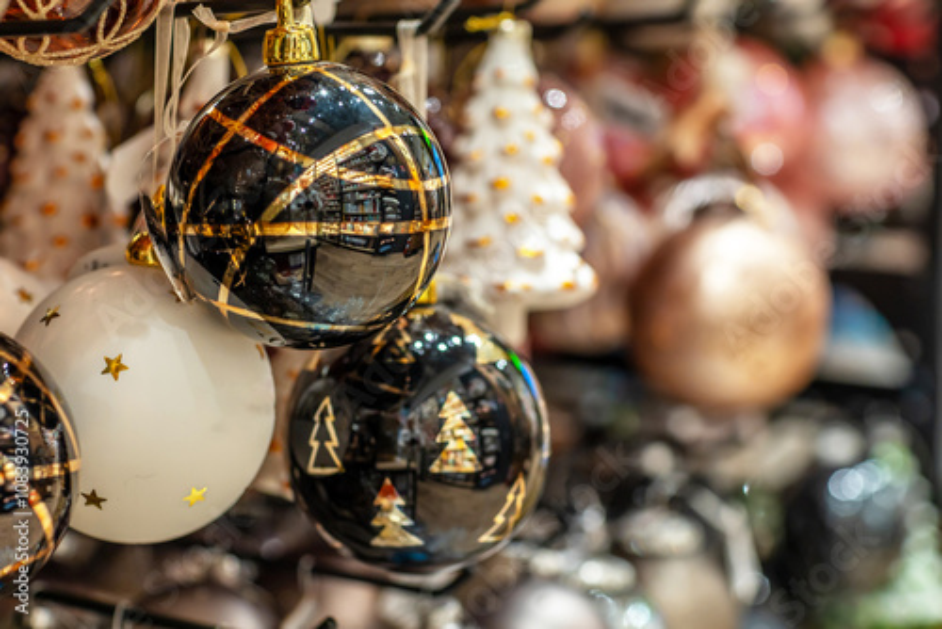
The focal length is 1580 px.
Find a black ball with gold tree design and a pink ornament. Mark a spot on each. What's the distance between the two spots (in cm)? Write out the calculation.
Black ball with gold tree design: pixel (421, 443), depth: about 46.3 cm
Pink ornament: pixel (865, 134), depth: about 88.5 cm
Gap across the image: about 27.3 cm
Depth gap = 88.5 - 46.3 = 42.2 cm
Straight-line distance = sqrt(gap across the image^2 + depth gap^2) = sqrt(27.3^2 + 42.2^2) = 50.3 cm
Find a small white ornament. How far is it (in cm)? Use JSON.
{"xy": [513, 191], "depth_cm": 56.9}
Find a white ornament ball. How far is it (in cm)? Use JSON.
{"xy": [153, 403], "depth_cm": 43.4}
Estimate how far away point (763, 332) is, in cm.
75.5
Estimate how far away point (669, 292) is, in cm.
75.2
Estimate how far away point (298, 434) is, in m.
0.48
